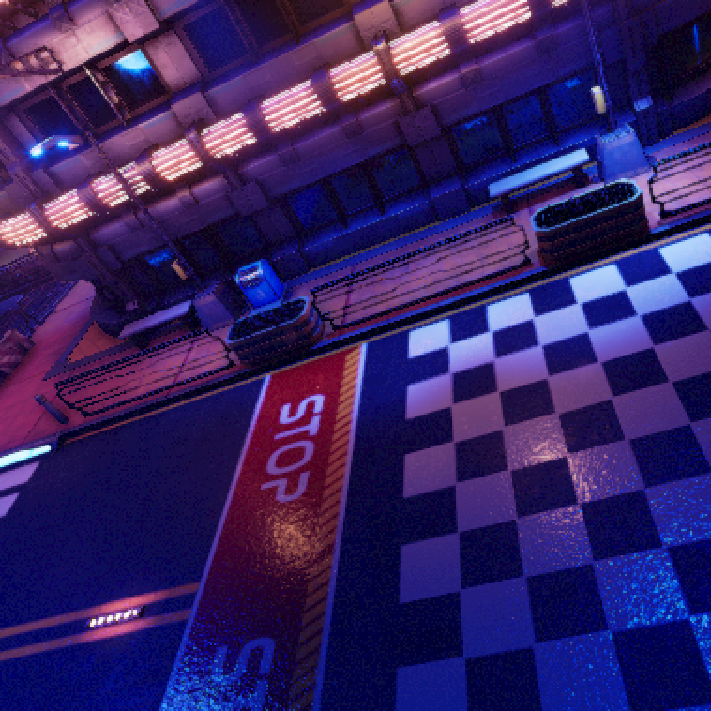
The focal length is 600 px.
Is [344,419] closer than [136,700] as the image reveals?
No

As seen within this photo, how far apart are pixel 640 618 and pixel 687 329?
5.09 metres

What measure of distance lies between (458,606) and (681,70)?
13970mm

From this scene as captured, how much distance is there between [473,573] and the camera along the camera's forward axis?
325 inches

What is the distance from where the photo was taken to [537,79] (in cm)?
1392

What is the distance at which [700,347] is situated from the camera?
9.20 metres

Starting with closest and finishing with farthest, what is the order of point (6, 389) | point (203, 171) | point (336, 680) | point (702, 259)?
point (336, 680)
point (702, 259)
point (203, 171)
point (6, 389)

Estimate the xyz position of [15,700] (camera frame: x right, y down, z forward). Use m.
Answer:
(-5.56, 5.73, 10.70)

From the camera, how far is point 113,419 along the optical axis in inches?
652

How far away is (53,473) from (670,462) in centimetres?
1450

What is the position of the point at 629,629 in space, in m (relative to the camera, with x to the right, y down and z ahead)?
(3.22, 3.19, 6.73)

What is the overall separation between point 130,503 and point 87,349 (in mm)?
9314

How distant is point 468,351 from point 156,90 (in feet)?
34.9

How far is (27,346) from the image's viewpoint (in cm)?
2373

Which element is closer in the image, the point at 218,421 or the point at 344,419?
the point at 344,419

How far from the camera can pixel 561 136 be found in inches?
595

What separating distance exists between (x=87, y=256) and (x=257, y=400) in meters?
7.66

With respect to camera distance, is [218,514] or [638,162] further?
[638,162]

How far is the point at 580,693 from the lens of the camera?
21.4ft

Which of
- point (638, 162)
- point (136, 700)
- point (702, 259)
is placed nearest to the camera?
point (136, 700)

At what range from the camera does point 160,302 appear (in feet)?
63.5

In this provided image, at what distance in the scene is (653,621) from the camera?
6651 mm

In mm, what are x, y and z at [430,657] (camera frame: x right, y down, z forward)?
(1003, 3872, 7677)
